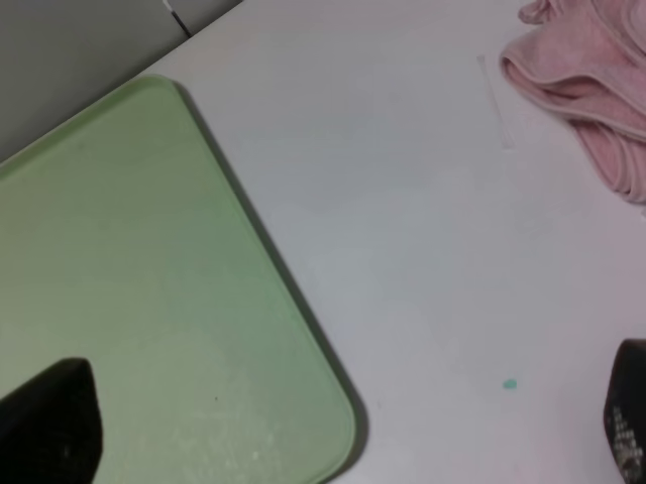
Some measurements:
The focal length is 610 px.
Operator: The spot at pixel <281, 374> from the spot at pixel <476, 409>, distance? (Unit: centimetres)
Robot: approximately 14.2 centimetres
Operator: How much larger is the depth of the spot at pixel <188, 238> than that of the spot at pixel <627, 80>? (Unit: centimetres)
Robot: approximately 10.9 centimetres
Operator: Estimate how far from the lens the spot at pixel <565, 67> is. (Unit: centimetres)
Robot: approximately 45.8 centimetres
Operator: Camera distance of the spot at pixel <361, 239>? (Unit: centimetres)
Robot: approximately 48.9 centimetres
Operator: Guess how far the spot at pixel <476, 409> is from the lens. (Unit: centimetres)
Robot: approximately 40.6 centimetres
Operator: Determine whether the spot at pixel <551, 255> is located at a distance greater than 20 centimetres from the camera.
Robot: yes
